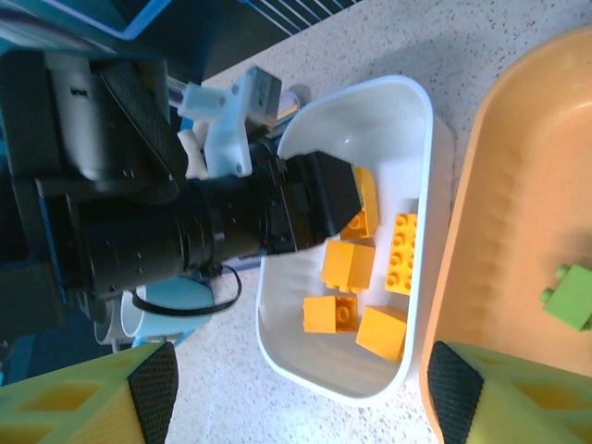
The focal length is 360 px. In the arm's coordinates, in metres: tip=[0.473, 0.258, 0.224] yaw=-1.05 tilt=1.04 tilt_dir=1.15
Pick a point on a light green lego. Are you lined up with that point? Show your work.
Light green lego: pixel (568, 302)
Spot straight below the gripper: (532, 346)
Error right in the picture ~ 0.030 m
Error up in the picture ~ 0.023 m
Picture right, in the arm's axes = (cos(yaw), sin(yaw)) = (cos(-1.05), sin(-1.05)) = (0.498, -0.867)
Picture up, in the arm's axes = (-sin(yaw), cos(yaw)) = (0.867, 0.498)
Move = error right * picture right + error up * picture up = 0.030 * (0.498, -0.867) + 0.023 * (0.867, 0.498) = (0.035, -0.015) m
Goal = tip + move = (0.473, 0.258) + (0.035, -0.015) = (0.508, 0.243) m
Length of the move = sqrt(0.035**2 + (-0.015)**2) = 0.038 m
Lined up (within 0.02 m)? 0.038 >= 0.02, so no
